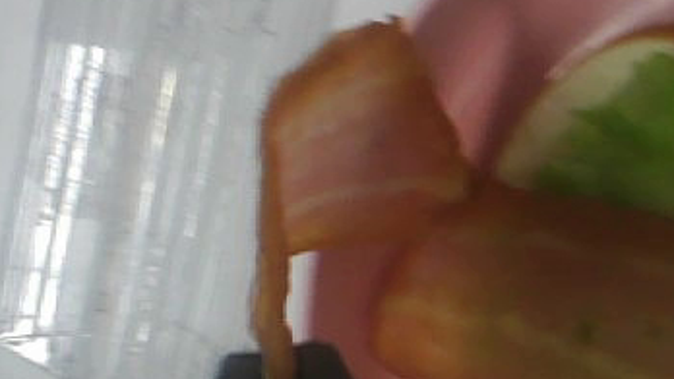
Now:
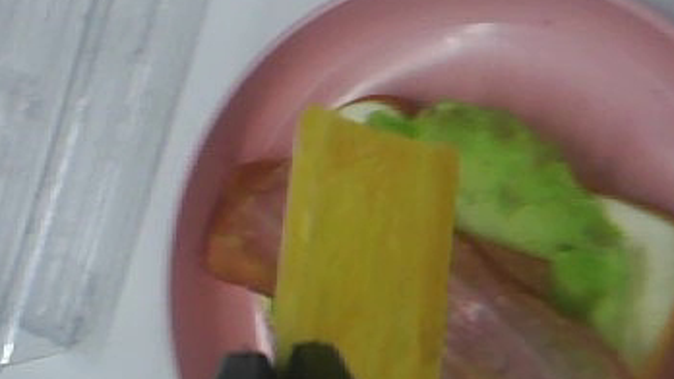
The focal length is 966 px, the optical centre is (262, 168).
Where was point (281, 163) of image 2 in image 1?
[492, 167]
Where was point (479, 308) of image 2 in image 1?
out of view
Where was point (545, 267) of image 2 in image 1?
out of view
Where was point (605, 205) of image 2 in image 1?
out of view
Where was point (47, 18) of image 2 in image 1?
out of view
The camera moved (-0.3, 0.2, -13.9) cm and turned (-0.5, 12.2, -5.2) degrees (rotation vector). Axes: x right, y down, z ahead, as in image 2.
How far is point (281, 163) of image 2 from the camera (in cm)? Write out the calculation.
In image 1: (492, 167)
Lens distortion: small
With the camera's turn undone = (492, 167) rotated by (0.5, -12.2, 5.2) degrees = (282, 170)
Shift in y = 170 - 163 = 7 px, too small to triangulate
Depth ~ 33.7 cm
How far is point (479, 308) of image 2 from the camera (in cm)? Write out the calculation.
In image 1: out of view, so can't triangulate
Depth ~ 28.4 cm
